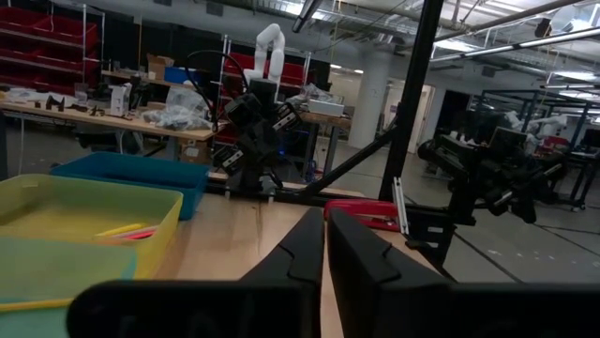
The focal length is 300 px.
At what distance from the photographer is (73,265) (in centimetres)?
31.6

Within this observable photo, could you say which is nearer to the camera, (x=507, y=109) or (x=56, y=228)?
(x=56, y=228)

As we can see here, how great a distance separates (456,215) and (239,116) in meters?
0.67

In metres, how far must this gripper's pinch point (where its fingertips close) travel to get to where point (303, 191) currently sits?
0.69

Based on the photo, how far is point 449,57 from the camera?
492.4 cm

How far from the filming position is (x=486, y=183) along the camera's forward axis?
802 mm

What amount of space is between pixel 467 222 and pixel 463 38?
5027 millimetres

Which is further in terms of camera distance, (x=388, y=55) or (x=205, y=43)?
(x=388, y=55)

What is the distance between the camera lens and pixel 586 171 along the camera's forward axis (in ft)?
14.38

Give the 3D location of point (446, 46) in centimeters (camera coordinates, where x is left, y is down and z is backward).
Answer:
(-234.9, -203.6, -489.0)

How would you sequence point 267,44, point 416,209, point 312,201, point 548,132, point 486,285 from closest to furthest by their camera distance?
1. point 486,285
2. point 312,201
3. point 416,209
4. point 267,44
5. point 548,132

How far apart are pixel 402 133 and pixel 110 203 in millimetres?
642

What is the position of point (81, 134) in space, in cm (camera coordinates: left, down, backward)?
(224.9, -38.0, -305.9)

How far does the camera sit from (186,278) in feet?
1.34

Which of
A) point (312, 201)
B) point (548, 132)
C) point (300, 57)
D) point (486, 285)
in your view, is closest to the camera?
point (486, 285)

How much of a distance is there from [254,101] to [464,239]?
3.17 metres

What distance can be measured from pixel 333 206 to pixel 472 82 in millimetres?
5389

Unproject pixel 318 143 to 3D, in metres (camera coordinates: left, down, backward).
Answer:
(-0.215, -0.382, -4.032)

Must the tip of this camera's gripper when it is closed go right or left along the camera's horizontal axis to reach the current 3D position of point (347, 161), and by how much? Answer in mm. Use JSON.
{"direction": "right", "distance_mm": 108}

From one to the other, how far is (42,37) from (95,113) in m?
2.29

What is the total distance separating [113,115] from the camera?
2.10 m

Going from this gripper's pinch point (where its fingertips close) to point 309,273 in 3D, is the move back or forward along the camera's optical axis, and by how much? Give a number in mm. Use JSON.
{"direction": "back", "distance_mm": 48}

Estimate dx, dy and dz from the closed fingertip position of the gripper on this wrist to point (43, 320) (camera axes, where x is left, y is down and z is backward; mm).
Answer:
(267, 129, -190)

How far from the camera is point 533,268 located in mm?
2772

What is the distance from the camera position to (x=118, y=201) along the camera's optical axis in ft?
1.68

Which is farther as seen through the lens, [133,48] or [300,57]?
[300,57]

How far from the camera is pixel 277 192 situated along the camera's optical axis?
2.564 ft
